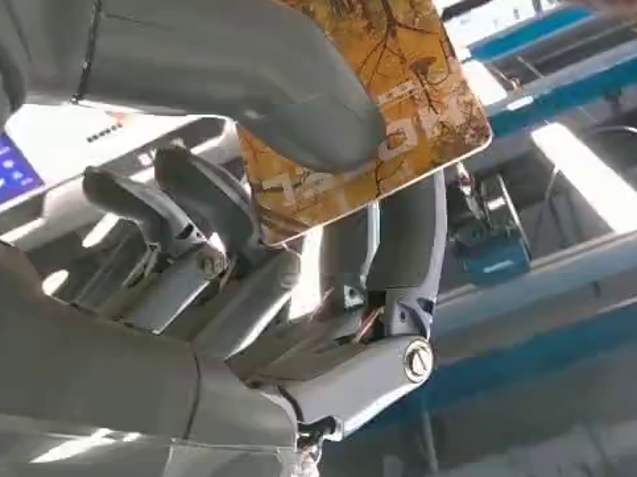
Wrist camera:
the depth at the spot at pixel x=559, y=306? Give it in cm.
242.5
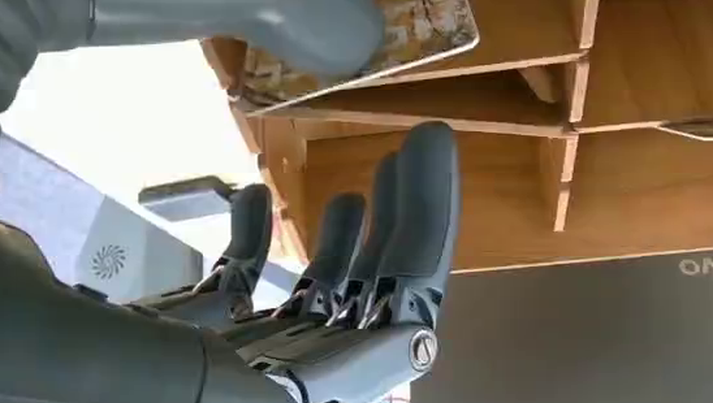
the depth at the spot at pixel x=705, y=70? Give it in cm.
17.9
